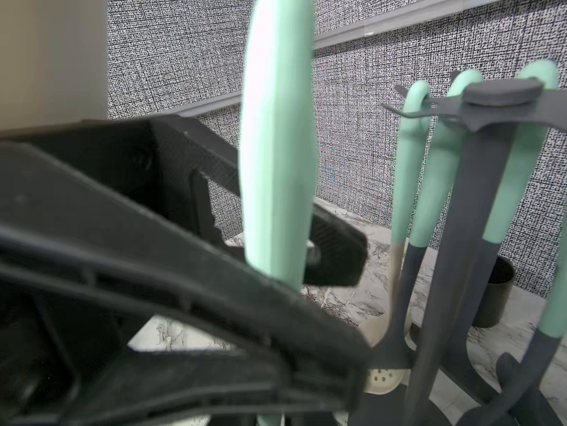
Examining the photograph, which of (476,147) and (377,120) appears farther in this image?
(377,120)

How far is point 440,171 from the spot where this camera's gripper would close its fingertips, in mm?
132

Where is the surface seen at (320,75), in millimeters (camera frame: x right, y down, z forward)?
(113, -397, 734)

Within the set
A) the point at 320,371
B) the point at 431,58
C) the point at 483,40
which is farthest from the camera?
the point at 431,58

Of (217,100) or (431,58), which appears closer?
(431,58)

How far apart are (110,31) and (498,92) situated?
2.399ft

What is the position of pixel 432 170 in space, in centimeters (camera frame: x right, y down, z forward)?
(9.1, -2.5, 15.0)

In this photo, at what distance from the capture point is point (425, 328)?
20.2 cm

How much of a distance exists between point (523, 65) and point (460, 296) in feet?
1.445

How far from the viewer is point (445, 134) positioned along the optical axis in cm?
13.6

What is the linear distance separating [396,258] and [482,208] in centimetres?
8.3

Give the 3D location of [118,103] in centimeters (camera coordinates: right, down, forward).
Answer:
(-41.5, -25.5, 56.9)

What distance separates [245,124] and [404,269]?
195 millimetres

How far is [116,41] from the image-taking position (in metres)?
0.532

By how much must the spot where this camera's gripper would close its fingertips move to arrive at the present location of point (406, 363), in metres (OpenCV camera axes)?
(0.123, 0.087, 0.145)

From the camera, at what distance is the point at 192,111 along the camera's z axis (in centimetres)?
66.0

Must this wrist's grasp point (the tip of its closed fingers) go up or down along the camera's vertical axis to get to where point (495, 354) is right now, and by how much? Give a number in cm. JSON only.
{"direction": "down", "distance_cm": 16.5}

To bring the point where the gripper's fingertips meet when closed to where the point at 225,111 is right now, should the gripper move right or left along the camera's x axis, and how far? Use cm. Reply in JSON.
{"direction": "left", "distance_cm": 18.0}

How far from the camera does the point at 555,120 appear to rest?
3.81 inches

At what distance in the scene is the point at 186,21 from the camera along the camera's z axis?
0.599 m

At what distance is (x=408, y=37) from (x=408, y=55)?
31 mm

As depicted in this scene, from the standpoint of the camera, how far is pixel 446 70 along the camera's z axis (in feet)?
1.569

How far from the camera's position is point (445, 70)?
0.480m

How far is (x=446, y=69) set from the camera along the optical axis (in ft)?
1.567

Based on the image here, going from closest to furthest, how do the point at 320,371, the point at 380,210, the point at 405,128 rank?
the point at 320,371 < the point at 405,128 < the point at 380,210

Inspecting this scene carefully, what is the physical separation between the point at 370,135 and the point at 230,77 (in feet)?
1.458
